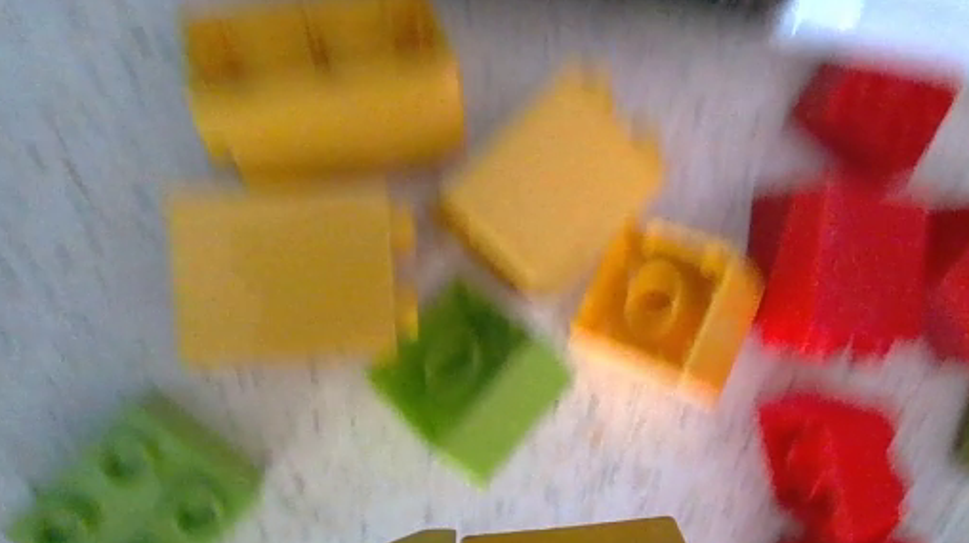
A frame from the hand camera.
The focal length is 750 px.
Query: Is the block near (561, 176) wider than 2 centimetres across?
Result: Yes.
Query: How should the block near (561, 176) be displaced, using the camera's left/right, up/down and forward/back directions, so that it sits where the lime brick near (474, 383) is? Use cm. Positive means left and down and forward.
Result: [1.8, 4.2, -0.1]
